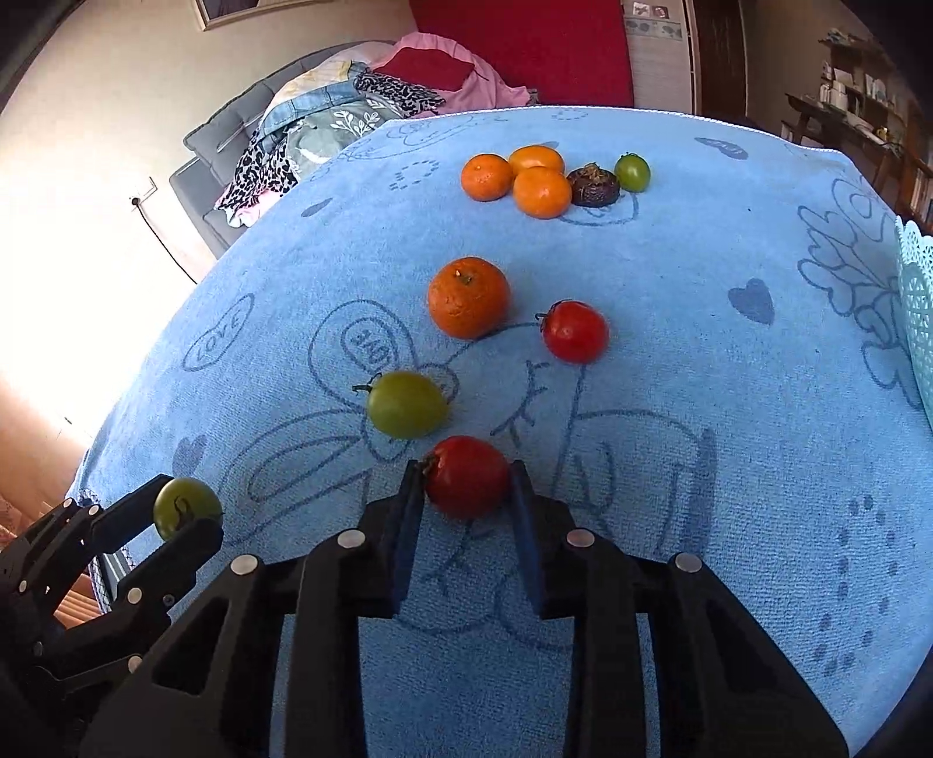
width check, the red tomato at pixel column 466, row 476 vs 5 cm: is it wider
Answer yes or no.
no
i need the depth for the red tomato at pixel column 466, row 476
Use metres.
Its depth is about 0.111 m.
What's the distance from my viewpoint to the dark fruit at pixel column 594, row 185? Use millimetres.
Its depth is about 205 mm.
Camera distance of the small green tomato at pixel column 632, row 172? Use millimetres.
Estimated at 209 mm.
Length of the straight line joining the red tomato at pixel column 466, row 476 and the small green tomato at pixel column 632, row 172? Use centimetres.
They're about 24.1 cm apart.
